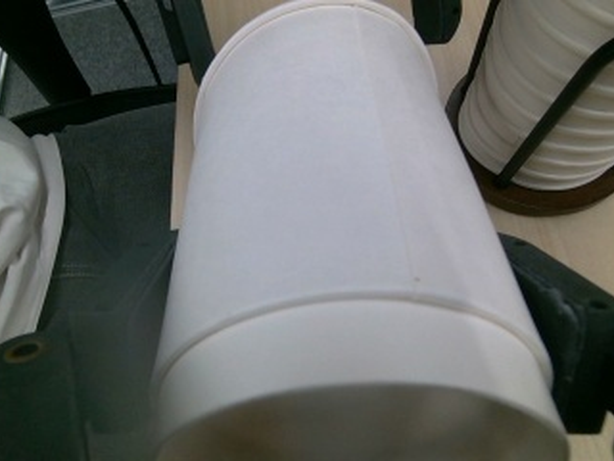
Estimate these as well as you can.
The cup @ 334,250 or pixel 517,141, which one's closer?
The cup @ 334,250.

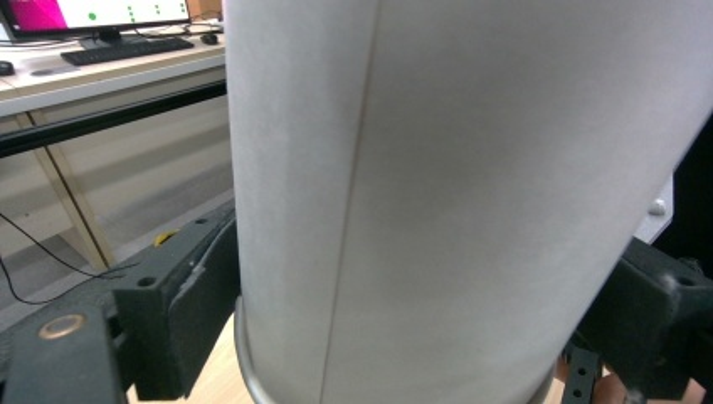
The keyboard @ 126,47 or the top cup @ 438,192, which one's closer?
The top cup.

